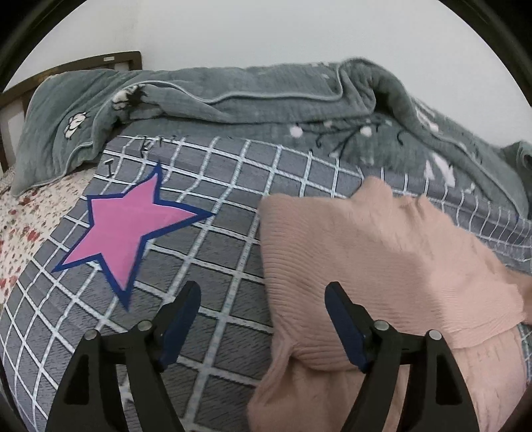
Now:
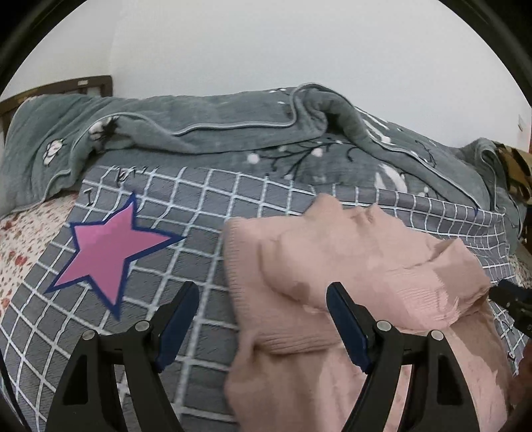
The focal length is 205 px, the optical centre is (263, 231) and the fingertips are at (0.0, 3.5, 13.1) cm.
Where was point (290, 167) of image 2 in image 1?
[336, 144]
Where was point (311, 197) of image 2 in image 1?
[359, 180]
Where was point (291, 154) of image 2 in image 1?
[337, 130]
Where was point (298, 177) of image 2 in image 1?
[344, 157]
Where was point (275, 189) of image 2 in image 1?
[320, 167]
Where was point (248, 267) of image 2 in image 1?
[287, 255]
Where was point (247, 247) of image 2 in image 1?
[286, 231]
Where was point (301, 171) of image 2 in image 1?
[347, 151]
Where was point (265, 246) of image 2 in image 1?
[307, 231]
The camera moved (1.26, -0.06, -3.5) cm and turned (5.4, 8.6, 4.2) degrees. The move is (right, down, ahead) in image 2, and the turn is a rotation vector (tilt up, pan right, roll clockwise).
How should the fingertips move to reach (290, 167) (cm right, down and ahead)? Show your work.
Same point in image 1: (336, 144)
Lens distortion: too large to triangulate
Estimated depth ≈ 33.6 cm
Right of the camera ≈ 4.7 cm
Down from the camera ≈ -11.0 cm
From the fingertips = (right, down, depth) - fingertips = (4.7, -11.0, 33.6) - (0.0, 3.5, 13.1) = (4.7, -14.5, 20.5) cm
Between the fingers? no
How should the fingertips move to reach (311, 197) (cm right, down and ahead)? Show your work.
Same point in image 1: (359, 180)
Lens distortion: too large to triangulate
Estimated depth ≈ 32.4 cm
Right of the camera ≈ 7.9 cm
Down from the camera ≈ -5.5 cm
From the fingertips = (right, down, depth) - fingertips = (7.9, -5.5, 32.4) - (0.0, 3.5, 13.1) = (7.9, -9.0, 19.3) cm
Between the fingers? no
